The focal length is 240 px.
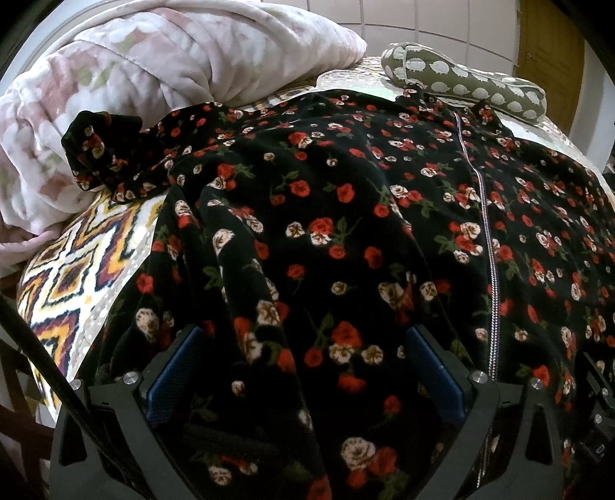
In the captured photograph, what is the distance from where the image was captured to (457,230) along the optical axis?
0.13 m

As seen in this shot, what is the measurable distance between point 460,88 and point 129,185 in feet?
1.87

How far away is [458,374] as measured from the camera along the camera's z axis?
0.06m

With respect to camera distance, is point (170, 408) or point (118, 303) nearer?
point (170, 408)

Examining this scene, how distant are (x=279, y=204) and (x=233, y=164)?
51mm

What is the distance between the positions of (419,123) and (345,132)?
135mm

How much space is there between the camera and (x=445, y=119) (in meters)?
0.23

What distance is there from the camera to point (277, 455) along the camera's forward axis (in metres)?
0.07

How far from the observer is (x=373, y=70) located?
583 millimetres

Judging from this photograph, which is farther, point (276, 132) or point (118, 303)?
point (276, 132)

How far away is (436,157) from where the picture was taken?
0.19 meters

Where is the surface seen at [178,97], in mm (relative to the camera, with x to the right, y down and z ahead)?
(-183, -230, 246)

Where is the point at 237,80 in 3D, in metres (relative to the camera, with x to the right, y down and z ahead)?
(-0.113, -0.293, 0.299)

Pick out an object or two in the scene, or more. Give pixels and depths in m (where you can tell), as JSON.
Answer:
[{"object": "floral zip-front robe", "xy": [346, 215], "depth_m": 0.135}, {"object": "silver zipper", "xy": [488, 246], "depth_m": 0.122}, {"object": "pink quilt", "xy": [153, 73]}]

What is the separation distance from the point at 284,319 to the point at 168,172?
0.15 m

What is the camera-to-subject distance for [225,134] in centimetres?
25.4

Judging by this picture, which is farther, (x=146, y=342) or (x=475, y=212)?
(x=475, y=212)

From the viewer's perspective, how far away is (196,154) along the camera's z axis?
0.16 m
